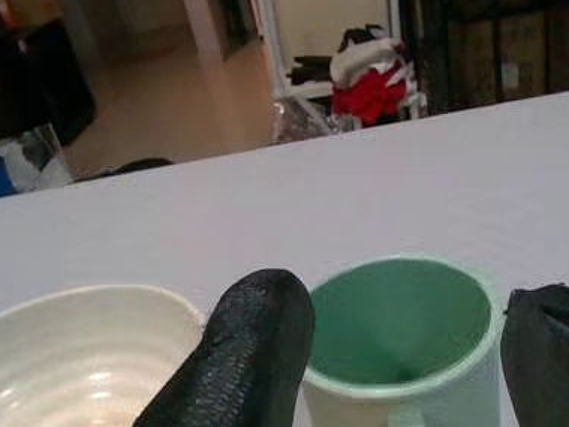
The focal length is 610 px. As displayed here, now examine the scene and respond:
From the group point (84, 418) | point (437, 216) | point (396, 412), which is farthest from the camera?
point (437, 216)

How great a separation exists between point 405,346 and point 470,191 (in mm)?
237

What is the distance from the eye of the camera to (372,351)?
275 millimetres

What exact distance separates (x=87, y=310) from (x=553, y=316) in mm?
290

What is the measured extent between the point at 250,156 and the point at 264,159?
0.076 ft

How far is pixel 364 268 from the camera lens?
0.268 meters

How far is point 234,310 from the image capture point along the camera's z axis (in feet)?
0.271

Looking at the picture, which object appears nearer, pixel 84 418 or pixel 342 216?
pixel 84 418

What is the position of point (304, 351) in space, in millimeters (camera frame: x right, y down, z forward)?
(3, 21, 91)

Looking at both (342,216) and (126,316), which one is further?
(342,216)

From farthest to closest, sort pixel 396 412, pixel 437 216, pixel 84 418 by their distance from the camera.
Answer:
pixel 437 216 > pixel 84 418 > pixel 396 412

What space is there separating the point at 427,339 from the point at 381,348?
0.85 inches

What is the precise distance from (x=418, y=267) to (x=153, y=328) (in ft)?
0.462

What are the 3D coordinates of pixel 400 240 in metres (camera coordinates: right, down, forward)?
(0.084, 0.020, 0.439)

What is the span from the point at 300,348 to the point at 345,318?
7.23 inches

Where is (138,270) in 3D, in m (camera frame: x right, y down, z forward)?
(-0.112, 0.045, 0.490)

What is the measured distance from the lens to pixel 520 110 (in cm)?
59.9

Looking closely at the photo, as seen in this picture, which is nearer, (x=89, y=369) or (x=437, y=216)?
(x=89, y=369)

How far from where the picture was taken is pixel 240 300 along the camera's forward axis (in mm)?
86

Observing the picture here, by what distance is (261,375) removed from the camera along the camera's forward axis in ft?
0.227

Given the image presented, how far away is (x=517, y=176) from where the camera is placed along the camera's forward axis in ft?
1.578

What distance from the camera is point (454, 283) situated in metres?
0.253

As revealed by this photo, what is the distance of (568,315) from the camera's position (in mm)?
76
